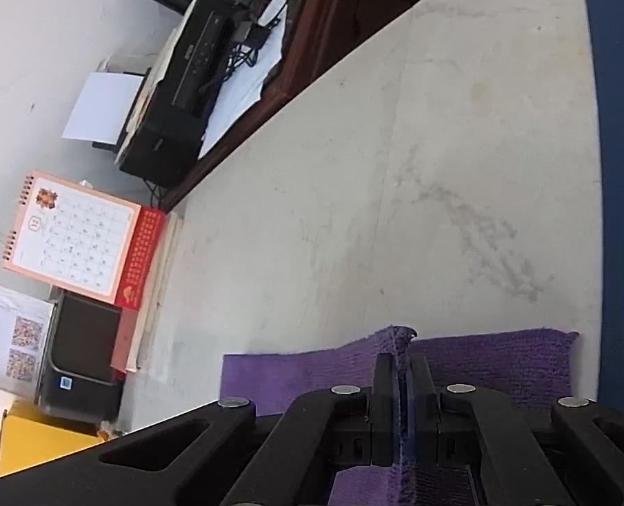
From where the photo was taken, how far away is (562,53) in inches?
8.53

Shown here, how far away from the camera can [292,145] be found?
19.26 inches

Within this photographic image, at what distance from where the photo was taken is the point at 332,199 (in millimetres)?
381

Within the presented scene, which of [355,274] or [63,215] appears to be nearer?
[355,274]

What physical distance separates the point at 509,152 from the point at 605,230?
0.07 m

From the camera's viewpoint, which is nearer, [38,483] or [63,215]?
[38,483]

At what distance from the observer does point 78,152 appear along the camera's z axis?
3.968ft

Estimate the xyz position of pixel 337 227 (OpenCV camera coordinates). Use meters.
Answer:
(0.018, -0.018, 0.359)

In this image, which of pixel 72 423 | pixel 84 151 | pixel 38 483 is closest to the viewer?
pixel 38 483

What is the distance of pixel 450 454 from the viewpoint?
91mm

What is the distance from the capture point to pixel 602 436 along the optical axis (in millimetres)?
69

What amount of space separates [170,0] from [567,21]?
4.355 feet

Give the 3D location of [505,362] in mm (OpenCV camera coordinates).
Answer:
(77, 44, 194)

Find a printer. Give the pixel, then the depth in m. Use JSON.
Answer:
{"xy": [182, 97], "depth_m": 0.944}

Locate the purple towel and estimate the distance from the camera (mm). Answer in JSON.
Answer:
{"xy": [494, 352], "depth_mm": 200}

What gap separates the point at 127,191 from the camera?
1232 millimetres

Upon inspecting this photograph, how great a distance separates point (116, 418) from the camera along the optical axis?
0.90 m

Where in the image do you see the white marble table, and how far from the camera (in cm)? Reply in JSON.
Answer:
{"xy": [425, 138], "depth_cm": 30.0}

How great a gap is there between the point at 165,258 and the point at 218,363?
356 mm

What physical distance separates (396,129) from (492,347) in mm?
178
